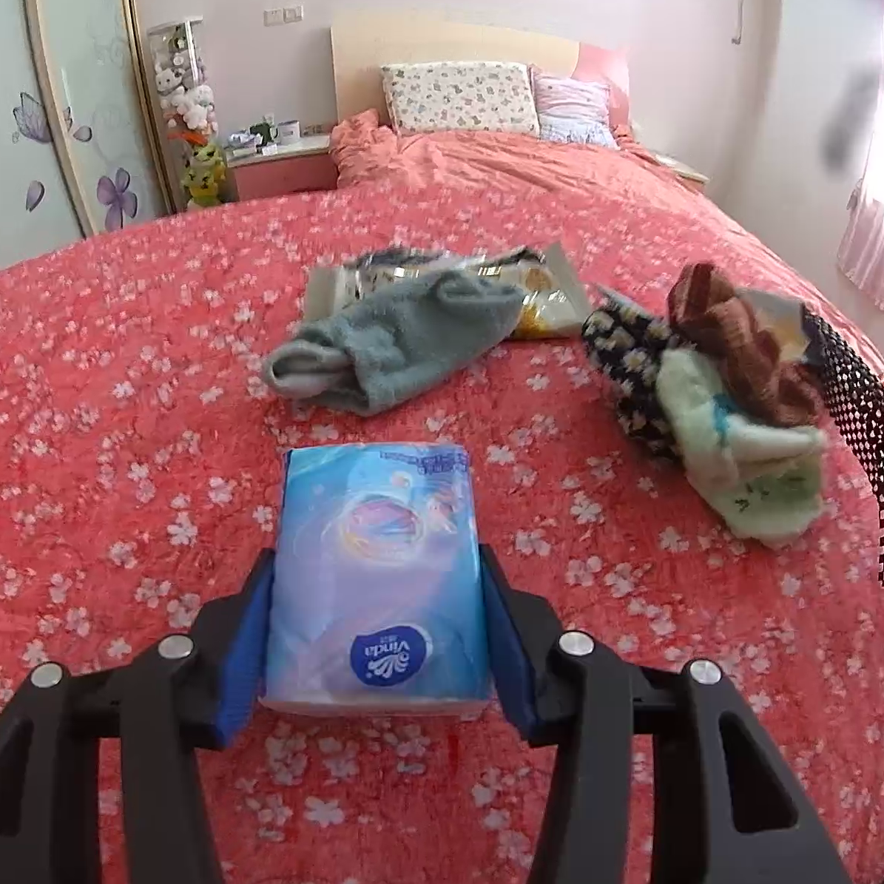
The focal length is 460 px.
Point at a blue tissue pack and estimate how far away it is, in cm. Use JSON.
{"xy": [378, 623], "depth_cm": 9.8}
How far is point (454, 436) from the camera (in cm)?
17.7
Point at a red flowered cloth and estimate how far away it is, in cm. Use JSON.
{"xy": [49, 463], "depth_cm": 17.5}
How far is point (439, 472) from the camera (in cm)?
12.4
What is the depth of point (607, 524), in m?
0.148
